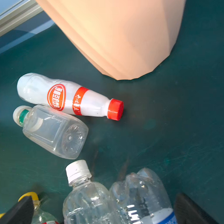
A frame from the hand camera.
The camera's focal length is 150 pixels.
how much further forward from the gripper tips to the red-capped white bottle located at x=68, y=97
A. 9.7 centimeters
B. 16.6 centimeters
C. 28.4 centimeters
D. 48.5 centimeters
B

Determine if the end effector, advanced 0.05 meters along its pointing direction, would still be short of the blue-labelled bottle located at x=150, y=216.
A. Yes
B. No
B

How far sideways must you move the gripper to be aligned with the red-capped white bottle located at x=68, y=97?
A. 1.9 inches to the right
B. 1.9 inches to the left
B

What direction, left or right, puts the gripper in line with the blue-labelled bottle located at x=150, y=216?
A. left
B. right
B

